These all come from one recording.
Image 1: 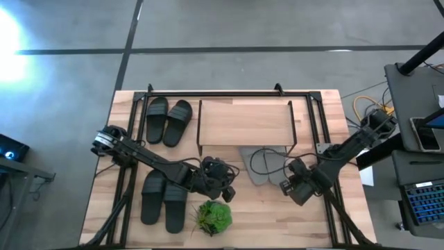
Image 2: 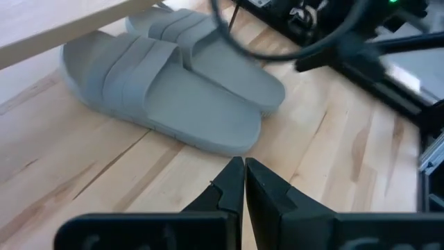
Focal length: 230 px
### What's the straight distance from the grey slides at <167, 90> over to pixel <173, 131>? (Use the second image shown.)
About 5.5 cm apart.

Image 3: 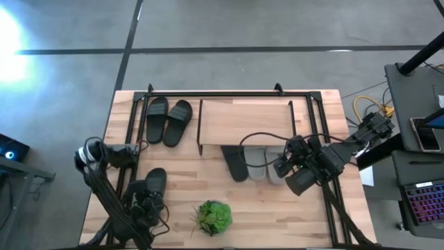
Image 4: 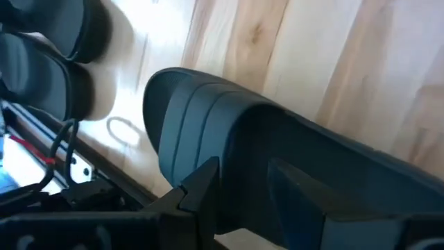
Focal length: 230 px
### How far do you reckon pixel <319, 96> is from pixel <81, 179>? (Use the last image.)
Looks like 27.5 cm.

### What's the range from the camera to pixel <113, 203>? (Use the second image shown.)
The depth is 22.5 cm.

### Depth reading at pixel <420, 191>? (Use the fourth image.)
Close to 12.7 cm.

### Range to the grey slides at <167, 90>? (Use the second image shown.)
About 28.2 cm from the camera.

